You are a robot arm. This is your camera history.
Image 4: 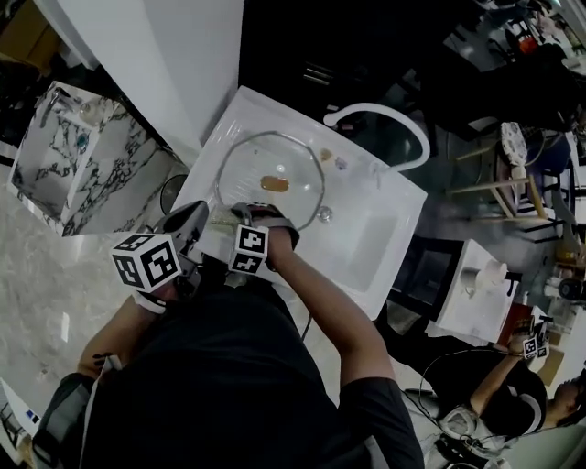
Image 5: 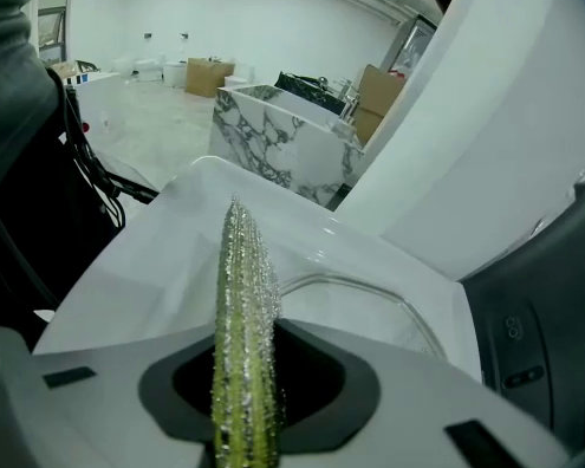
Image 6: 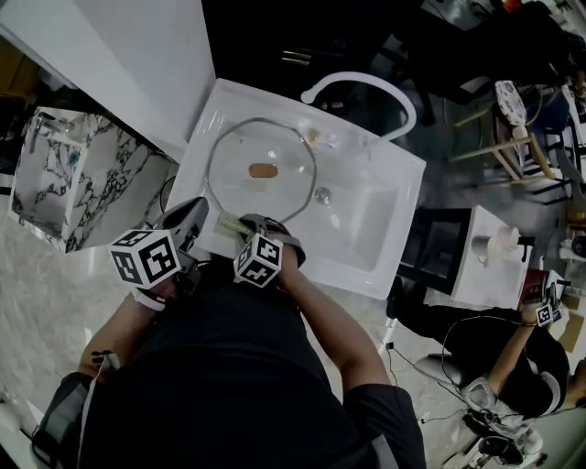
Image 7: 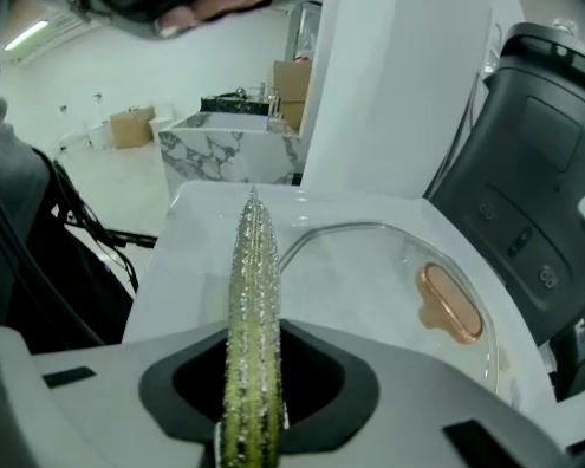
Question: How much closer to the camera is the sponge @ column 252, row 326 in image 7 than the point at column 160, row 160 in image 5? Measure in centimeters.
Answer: 129.2 cm.

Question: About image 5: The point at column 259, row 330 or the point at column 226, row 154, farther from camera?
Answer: The point at column 226, row 154.

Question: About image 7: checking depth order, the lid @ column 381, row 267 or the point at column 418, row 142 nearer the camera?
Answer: The lid @ column 381, row 267.

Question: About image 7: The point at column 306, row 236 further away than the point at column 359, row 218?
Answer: No.

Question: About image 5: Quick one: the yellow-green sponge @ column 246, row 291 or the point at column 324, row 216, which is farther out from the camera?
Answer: The point at column 324, row 216.

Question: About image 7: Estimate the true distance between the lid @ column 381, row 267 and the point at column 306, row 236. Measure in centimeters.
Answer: 10.4 cm.

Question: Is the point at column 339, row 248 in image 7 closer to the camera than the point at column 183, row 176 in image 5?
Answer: No.

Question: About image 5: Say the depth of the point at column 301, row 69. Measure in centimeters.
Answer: 255.8 cm.

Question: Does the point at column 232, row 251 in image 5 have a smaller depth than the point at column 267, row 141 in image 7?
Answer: Yes.

